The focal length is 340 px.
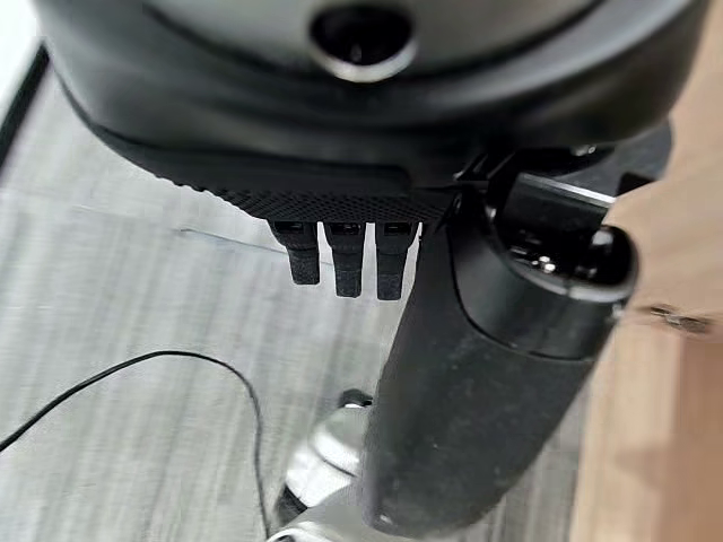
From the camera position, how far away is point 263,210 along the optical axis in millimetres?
86

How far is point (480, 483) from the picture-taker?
7.0cm

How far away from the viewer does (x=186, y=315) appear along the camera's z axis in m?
0.612

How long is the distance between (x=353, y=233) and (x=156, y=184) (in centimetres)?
67.4

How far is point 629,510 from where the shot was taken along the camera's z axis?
1.880 ft

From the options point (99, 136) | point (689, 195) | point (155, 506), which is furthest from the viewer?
point (155, 506)

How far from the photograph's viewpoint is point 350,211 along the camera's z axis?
87 millimetres

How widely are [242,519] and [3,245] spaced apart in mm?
636

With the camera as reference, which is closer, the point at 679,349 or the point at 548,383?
the point at 548,383

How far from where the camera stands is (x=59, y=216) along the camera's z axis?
0.616 metres

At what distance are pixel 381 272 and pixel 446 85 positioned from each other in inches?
5.51

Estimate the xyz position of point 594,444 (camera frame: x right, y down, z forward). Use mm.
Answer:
(392, 289, 618)

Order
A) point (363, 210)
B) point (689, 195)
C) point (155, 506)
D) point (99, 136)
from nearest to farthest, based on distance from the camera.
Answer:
point (99, 136) → point (363, 210) → point (689, 195) → point (155, 506)

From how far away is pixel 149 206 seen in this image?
2.087 feet

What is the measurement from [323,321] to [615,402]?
1.752ft

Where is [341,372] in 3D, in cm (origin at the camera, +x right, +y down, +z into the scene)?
(-6.6, 15.9, 62.2)

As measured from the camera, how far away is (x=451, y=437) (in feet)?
0.215

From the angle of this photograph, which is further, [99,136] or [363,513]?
[363,513]

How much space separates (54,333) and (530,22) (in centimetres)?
79.7

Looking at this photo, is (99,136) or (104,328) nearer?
(99,136)

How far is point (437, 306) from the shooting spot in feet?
0.204

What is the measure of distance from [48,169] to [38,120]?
107 millimetres

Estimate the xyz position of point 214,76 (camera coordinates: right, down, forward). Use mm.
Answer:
(-21, -27, 45)
